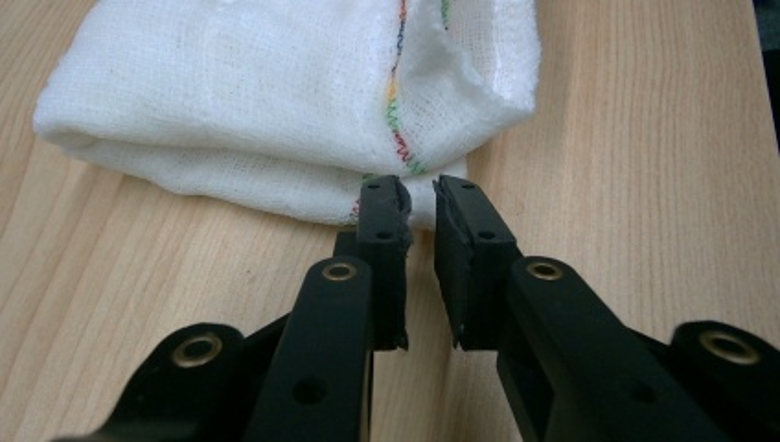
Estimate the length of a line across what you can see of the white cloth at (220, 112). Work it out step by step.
Physical size: about 13.5 cm
Endpoints: (37, 112), (530, 112)
Size in pixels = 530 - 37 = 493 px
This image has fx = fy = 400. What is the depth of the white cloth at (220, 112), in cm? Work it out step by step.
Distance = focal length * physical size / size in pixels = 400 * 13.5 / 493 = 11.0 cm
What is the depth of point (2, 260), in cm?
13.1
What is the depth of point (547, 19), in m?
0.15
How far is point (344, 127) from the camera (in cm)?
11.3
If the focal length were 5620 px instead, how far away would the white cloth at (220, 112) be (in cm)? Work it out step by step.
Distance = focal length * physical size / size in pixels = 5620 * 13.5 / 493 = 153.9 cm
